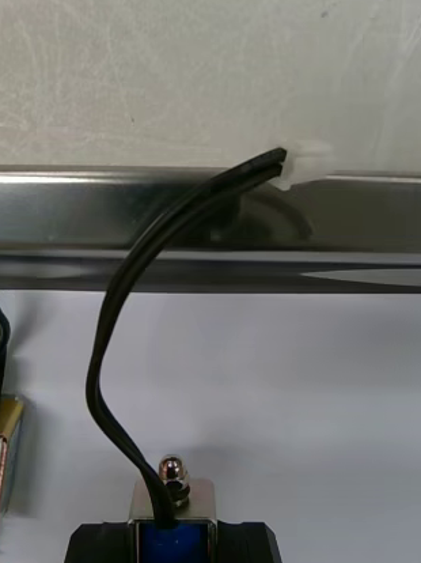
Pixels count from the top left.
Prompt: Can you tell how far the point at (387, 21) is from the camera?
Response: 4.1 in

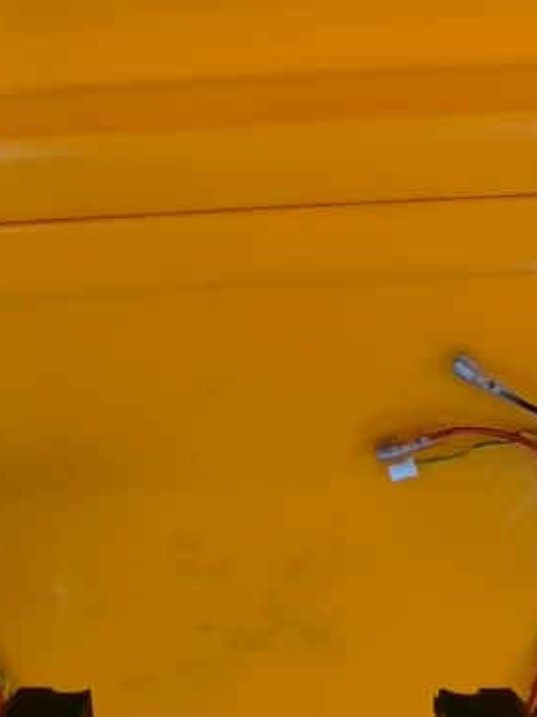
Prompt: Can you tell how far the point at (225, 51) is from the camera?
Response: 7.4 in

